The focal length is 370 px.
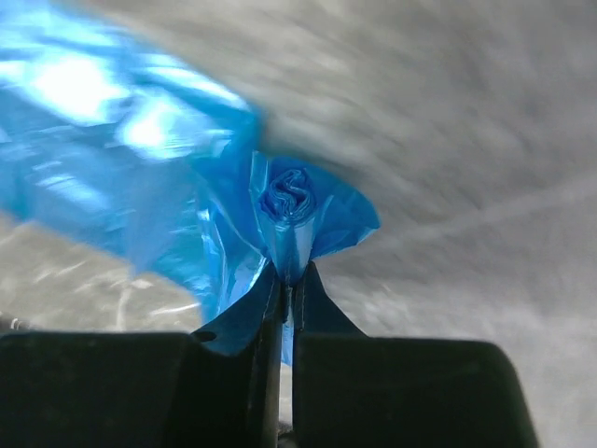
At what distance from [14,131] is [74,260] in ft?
0.261

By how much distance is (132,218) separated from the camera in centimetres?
15.1

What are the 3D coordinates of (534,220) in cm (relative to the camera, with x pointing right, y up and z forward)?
(7.3, 0.0, 11.6)

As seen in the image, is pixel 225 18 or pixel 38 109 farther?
pixel 38 109

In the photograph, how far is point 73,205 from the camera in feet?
0.498

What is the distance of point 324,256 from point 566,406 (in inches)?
7.06

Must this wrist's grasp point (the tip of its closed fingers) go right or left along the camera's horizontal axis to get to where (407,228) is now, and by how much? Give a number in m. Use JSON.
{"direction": "right", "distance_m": 0.041}

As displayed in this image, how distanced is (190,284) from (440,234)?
0.388 feet

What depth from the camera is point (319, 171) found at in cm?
11.6

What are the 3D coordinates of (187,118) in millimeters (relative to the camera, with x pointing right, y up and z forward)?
(-36, 32, 111)

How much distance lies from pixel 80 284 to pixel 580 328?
24.6 centimetres

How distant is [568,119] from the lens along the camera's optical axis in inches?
3.61

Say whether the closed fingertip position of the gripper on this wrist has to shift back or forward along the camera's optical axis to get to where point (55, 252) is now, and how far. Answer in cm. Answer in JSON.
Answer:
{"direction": "forward", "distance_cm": 3.3}

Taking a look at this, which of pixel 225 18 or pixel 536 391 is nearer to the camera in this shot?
pixel 225 18

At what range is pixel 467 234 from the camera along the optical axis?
0.126 m

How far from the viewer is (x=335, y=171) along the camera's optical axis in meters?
0.116

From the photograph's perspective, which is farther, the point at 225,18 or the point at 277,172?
the point at 277,172

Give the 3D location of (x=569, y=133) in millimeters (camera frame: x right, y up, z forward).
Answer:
(69, 23, 94)

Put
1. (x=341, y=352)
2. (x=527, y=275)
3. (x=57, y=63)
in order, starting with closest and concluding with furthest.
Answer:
1. (x=341, y=352)
2. (x=57, y=63)
3. (x=527, y=275)

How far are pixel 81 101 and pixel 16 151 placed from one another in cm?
4.4

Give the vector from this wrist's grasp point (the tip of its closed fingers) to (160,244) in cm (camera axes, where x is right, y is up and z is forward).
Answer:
(-5.8, 0.9, 1.1)

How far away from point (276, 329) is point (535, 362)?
159 mm

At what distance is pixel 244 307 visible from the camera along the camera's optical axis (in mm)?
95

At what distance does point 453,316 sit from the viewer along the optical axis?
162 millimetres

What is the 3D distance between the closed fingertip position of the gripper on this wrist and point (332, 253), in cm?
1.8

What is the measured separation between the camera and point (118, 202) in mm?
145

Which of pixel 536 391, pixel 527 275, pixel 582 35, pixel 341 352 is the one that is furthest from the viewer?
pixel 536 391
